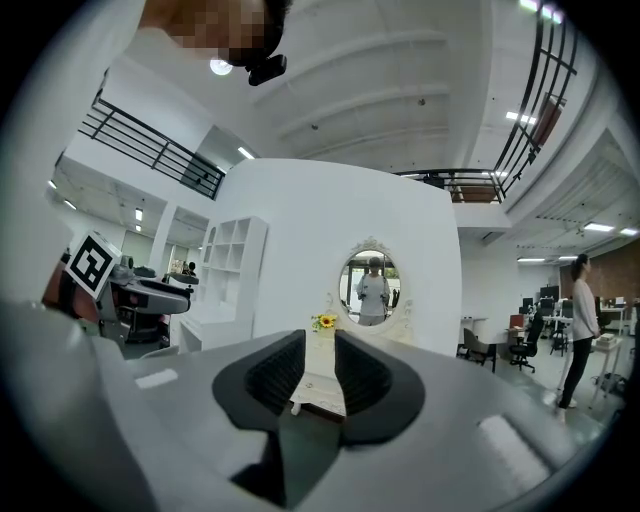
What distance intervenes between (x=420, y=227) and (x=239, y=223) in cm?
182.8

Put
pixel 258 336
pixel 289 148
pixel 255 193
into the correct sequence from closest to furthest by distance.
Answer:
pixel 258 336 → pixel 255 193 → pixel 289 148

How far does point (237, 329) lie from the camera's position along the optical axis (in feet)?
4.407

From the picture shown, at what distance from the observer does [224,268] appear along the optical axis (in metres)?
1.646

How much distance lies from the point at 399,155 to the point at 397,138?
620 millimetres

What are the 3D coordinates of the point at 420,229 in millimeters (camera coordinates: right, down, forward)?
(744, -196, 998)

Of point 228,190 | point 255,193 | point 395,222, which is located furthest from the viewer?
point 228,190

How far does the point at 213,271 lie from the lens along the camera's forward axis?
1.714 m

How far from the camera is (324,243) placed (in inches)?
51.93

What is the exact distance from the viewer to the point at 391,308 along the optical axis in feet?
3.224

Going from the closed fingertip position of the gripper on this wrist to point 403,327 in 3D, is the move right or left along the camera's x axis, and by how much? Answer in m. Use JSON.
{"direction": "right", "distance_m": 0.562}

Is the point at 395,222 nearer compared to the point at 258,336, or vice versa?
the point at 395,222

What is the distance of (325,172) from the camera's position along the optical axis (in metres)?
1.543

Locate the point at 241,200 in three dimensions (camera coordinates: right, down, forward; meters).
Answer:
(-1.311, -0.919, 2.257)

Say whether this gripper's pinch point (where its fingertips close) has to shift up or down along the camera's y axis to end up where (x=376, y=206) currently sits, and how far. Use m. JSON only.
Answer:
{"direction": "up", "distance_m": 0.465}

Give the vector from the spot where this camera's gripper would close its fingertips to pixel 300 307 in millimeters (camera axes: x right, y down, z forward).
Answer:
(-175, 416, 1214)

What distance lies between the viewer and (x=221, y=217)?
96.74 inches

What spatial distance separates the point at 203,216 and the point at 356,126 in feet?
15.111

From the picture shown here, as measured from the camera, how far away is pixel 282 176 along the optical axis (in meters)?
1.887

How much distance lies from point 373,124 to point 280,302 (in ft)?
16.184

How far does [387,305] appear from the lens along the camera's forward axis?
3.285 feet

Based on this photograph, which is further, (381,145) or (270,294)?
(381,145)

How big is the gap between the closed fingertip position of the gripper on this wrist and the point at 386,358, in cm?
5.8

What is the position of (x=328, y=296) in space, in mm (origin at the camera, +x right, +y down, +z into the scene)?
(62, 318, 1155)

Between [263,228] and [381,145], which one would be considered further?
[381,145]

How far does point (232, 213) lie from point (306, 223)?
63.96 inches

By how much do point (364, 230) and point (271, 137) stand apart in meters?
5.035
